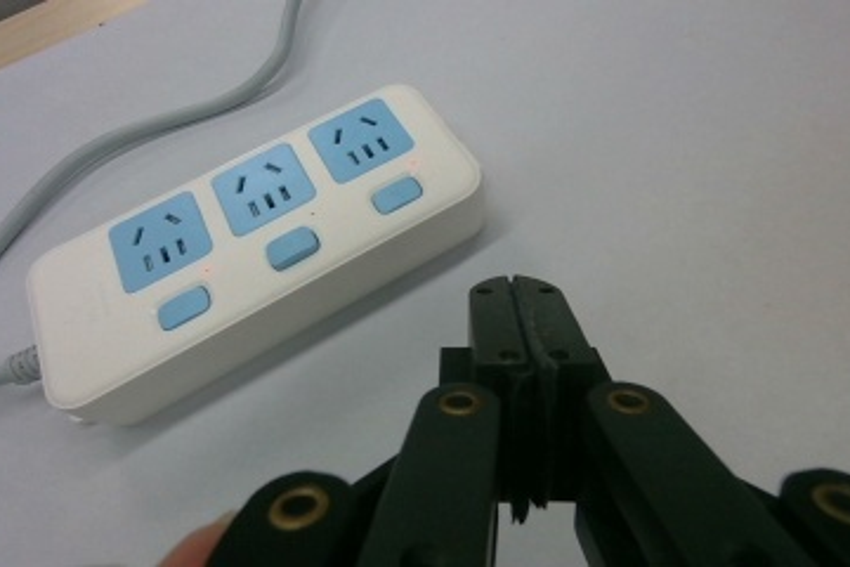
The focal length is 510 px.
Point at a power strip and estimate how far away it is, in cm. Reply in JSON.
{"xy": [253, 249], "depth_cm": 18.6}
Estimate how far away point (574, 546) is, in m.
0.161
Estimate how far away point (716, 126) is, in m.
0.233
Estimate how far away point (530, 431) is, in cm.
8.1
